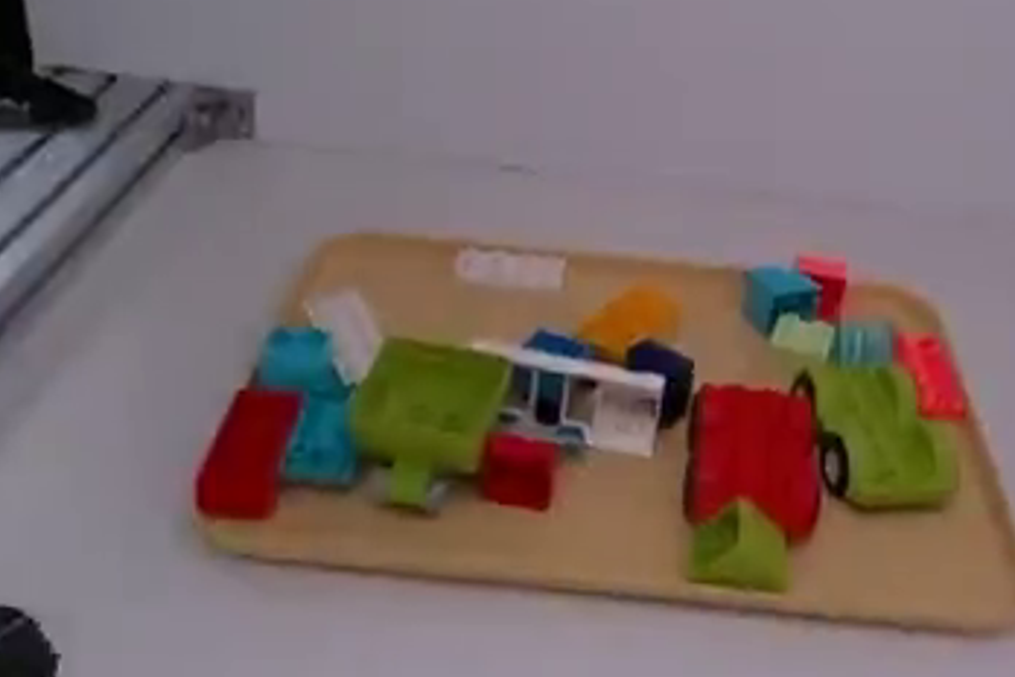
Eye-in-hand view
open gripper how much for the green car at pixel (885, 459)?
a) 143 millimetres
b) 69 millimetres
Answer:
b
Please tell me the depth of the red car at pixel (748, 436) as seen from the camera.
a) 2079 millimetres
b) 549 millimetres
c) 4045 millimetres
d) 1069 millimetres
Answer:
b
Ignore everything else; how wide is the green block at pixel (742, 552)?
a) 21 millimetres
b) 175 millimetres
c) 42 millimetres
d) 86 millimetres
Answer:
c
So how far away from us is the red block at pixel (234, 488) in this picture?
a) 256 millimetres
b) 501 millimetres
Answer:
b
